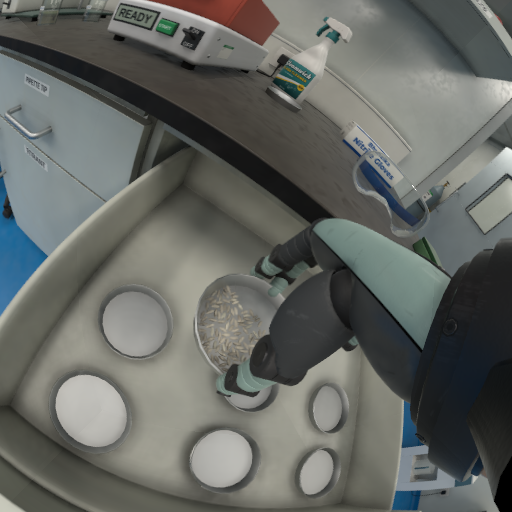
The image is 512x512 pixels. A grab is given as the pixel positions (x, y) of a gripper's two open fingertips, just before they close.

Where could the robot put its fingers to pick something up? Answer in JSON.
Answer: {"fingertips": [[298, 401], [320, 410]]}

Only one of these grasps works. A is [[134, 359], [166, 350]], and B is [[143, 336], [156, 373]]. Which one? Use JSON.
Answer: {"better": "B", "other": "too_narrow"}

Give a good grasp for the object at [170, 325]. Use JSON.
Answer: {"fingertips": [[157, 330], [179, 337]]}

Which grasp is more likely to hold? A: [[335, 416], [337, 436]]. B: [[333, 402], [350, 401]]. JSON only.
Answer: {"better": "A", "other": "blocked"}

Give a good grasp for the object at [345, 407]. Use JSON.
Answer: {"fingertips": [[332, 399], [345, 387]]}

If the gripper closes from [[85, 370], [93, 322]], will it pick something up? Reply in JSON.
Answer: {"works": false, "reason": "finger_hits_object"}

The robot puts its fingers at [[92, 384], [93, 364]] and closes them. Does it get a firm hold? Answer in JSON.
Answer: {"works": true}

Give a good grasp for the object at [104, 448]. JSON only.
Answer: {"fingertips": [[102, 400], [148, 409]]}

